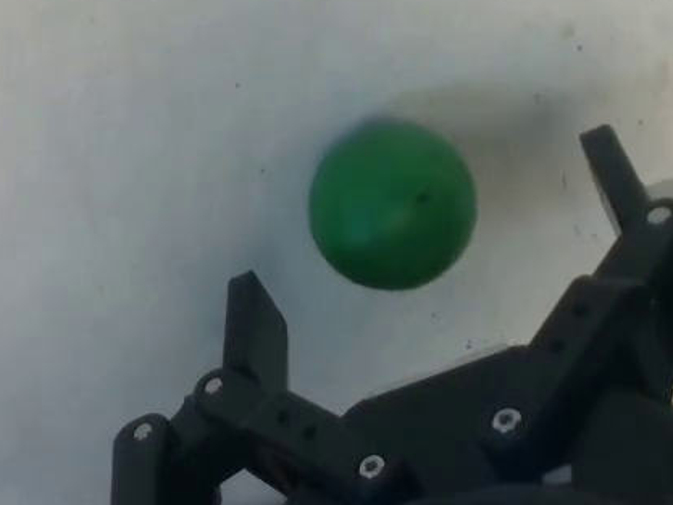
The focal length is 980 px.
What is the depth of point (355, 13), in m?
0.243
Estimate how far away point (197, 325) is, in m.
0.317
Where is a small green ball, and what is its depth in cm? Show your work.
Location: (391, 205)
Opposite edges: (392, 120), (392, 289)
Span in pixels = 289 - 120 = 169 px
Actual span ≈ 4.3 cm
Depth = focal length × actual span / span in pixels = 980 × 4.3 / 169 = 24.9 cm
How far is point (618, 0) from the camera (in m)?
0.239
